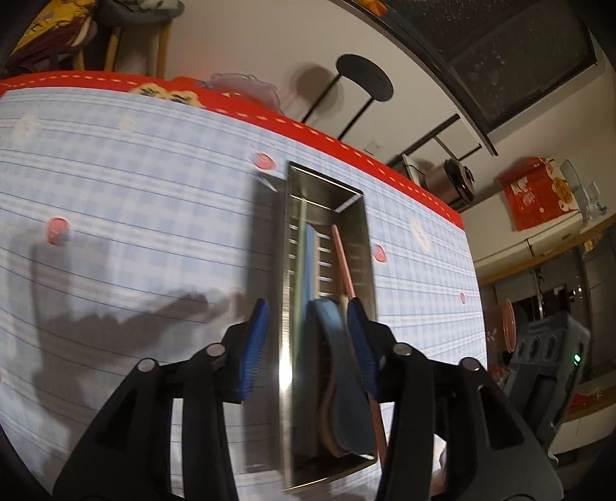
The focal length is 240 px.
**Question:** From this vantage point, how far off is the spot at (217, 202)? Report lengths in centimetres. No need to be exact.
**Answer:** 21

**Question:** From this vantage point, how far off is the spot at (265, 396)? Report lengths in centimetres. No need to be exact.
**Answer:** 17

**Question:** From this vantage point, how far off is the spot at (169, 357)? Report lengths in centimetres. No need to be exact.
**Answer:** 14

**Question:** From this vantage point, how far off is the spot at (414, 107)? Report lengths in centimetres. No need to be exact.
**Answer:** 98

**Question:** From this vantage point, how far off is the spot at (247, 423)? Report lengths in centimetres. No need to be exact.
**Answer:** 15

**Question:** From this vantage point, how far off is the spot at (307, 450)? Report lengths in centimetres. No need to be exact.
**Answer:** 15

